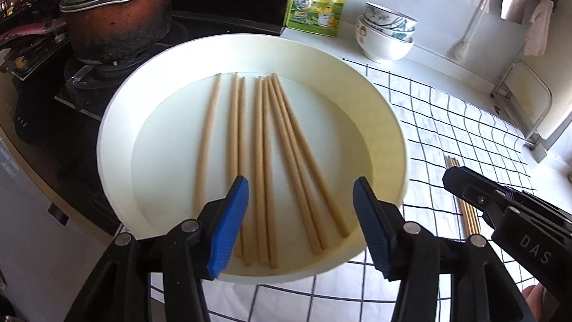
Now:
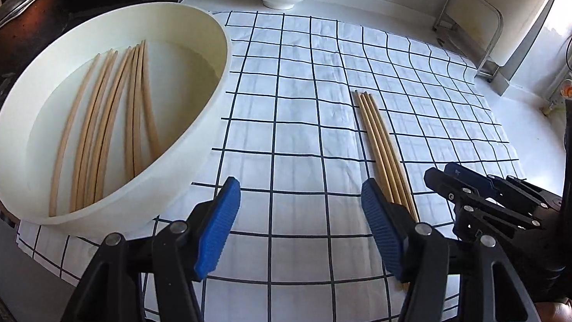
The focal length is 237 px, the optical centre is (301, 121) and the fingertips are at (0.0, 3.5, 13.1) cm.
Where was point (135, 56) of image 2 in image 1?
[271, 89]
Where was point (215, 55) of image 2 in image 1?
[360, 113]
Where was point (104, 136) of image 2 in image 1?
[264, 166]
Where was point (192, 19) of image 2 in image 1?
[338, 70]
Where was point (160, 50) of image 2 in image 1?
[295, 90]
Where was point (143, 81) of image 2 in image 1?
[292, 120]
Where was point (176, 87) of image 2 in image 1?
[327, 136]
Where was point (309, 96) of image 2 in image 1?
[419, 158]
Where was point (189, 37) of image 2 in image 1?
[328, 85]
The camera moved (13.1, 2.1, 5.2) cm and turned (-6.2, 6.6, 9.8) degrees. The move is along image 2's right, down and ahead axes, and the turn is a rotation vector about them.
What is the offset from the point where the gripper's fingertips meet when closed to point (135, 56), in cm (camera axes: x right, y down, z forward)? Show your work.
In image 1: (271, 89)
Lens distortion: too large to triangulate
Depth ≈ 24.1 cm
Right of the camera ≈ -21.2 cm
Down from the camera ≈ -8.2 cm
From the fingertips = (right, down, depth) - fingertips = (-21.2, -8.2, 24.1) - (0.0, 3.5, 13.1) = (-21.2, -11.7, 11.0) cm
Between the fingers? no
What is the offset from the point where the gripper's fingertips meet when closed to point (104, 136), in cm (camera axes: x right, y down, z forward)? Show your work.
In image 1: (264, 166)
Lens distortion: too large to triangulate
Depth ≈ 16.6 cm
Right of the camera ≈ -18.5 cm
Down from the camera ≈ 1.4 cm
From the fingertips = (right, down, depth) - fingertips = (-18.5, 1.4, 16.6) - (0.0, 3.5, 13.1) = (-18.5, -2.1, 3.5) cm
Between the fingers? no
